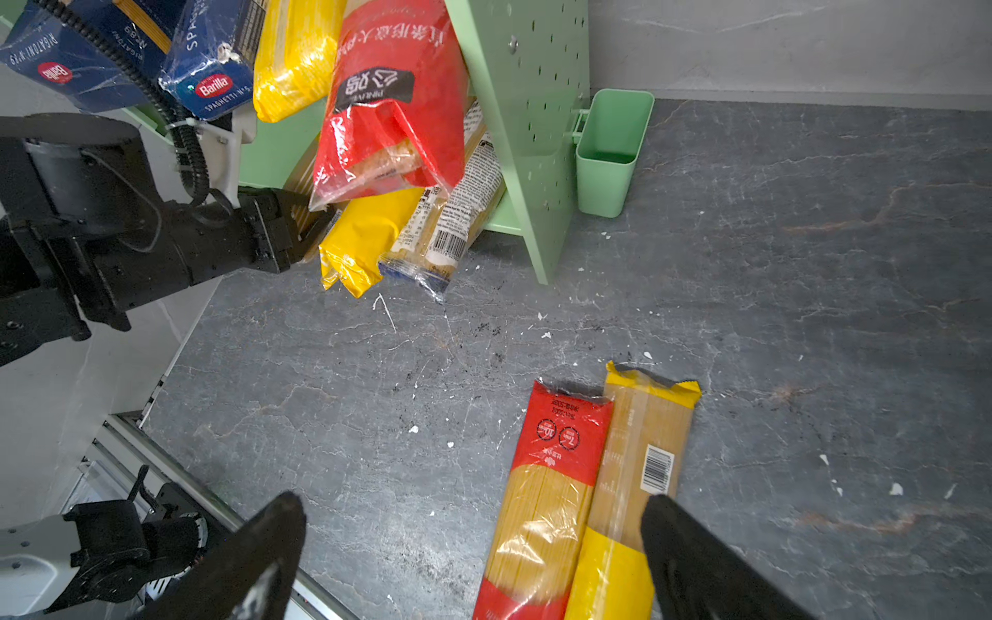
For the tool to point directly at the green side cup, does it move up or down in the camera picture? up
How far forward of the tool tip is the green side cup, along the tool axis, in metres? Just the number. 0.407
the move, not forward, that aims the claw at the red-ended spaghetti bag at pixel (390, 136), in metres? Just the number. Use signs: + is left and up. (+0.043, +0.083)
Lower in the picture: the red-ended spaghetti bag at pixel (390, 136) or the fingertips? the fingertips
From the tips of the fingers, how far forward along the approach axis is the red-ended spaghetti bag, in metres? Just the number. 0.117
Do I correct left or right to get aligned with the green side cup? right
